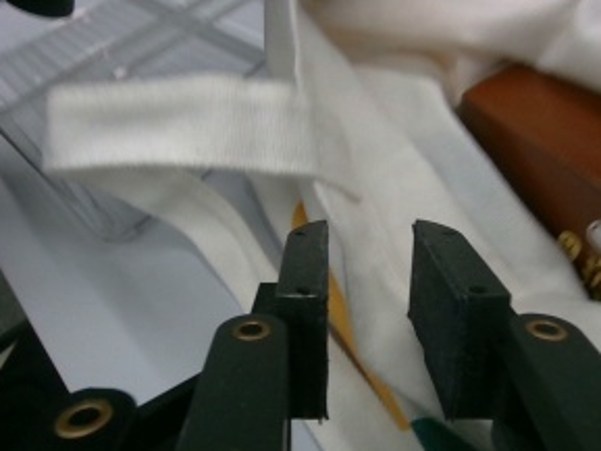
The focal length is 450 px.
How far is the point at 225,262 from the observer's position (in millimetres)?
185

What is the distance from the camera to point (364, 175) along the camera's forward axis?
0.165 meters

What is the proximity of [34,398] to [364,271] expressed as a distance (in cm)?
22.2

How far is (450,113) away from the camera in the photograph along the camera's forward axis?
6.42 inches

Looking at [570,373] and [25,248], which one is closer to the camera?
[570,373]

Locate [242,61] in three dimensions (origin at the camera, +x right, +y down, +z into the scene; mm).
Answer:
(-36, -104, 288)

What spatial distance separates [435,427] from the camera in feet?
0.326

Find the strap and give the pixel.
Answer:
(194, 125)

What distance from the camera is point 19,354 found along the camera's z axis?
28.8 centimetres

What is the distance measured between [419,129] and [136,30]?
26.9cm

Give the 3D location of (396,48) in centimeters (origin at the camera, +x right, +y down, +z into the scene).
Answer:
(3.9, -7.2, 18.2)

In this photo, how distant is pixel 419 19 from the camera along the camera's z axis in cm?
16.9

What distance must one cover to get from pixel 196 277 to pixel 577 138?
5.81 inches

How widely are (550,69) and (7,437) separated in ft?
1.029

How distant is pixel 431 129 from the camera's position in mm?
167

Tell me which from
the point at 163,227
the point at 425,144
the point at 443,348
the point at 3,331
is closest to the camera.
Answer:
the point at 443,348

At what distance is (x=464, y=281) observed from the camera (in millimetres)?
75

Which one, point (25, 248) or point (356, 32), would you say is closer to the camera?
point (356, 32)
